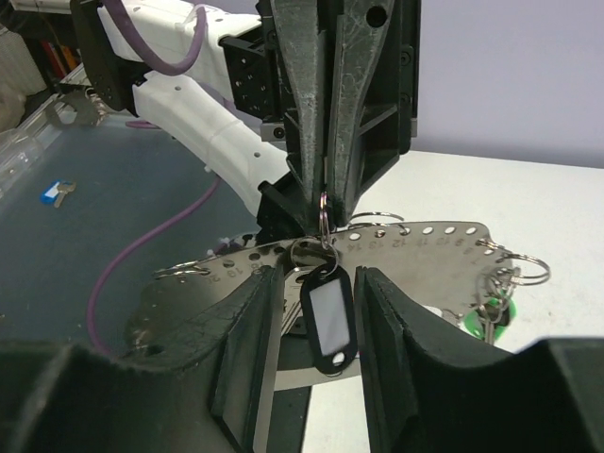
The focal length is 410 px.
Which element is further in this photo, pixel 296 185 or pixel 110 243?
pixel 110 243

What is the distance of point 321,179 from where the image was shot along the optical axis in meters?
0.137

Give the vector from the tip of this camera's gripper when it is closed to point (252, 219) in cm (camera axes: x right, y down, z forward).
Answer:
(-7.6, -2.8, 44.2)

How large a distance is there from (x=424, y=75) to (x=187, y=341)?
2.025 ft

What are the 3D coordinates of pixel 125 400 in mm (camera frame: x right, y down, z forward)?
(-19, 19, 46)

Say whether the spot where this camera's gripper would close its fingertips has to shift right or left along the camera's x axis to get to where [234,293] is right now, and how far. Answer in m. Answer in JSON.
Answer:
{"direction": "left", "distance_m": 0.025}

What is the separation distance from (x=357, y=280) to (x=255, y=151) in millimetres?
316

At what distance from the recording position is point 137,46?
1.277 ft

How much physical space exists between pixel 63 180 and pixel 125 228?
164 millimetres

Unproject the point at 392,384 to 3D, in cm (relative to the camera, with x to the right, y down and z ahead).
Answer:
(1.9, 3.3, 8.5)

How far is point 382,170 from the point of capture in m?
0.182

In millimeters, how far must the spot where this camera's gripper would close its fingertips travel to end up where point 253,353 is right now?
51

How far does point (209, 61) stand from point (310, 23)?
0.690 feet

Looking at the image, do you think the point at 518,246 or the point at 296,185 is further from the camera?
the point at 518,246

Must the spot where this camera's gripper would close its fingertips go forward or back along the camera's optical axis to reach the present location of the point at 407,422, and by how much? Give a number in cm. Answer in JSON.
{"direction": "back", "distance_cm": 7.8}

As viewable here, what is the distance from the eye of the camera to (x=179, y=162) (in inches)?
26.75

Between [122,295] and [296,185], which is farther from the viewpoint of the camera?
[122,295]

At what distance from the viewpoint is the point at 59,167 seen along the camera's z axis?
2.231ft

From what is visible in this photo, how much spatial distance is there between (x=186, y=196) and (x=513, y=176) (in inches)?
20.25

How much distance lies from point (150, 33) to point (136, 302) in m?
0.303

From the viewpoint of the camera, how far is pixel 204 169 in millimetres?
663

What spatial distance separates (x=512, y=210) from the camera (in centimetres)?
58.9

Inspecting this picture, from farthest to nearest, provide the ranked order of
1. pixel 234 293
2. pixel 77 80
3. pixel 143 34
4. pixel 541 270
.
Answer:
pixel 77 80
pixel 541 270
pixel 143 34
pixel 234 293

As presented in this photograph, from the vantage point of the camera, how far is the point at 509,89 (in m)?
0.598

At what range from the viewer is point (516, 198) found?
23.81 inches

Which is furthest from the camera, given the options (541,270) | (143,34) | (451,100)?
(451,100)

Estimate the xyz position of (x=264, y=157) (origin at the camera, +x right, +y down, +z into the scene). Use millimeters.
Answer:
(-39, -73, 435)
